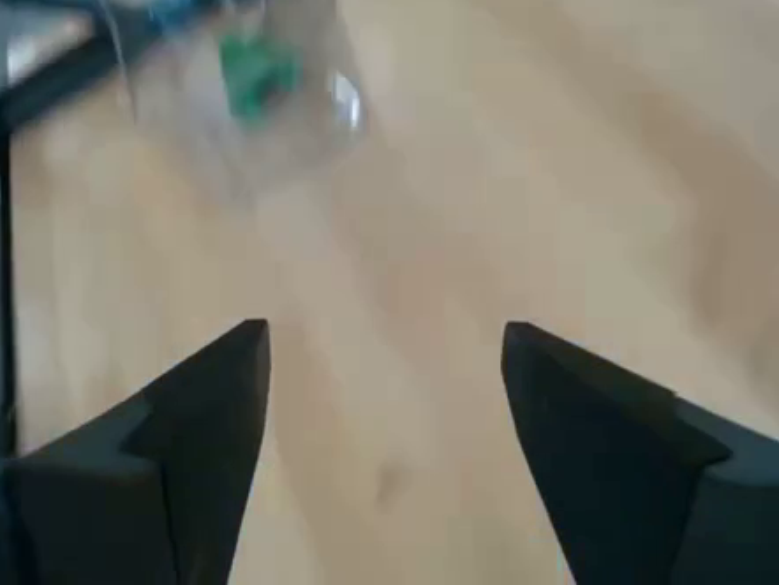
Are my fingertips within 22 inches of the green blocks at pixel (x=249, y=73)? Return a boolean. True
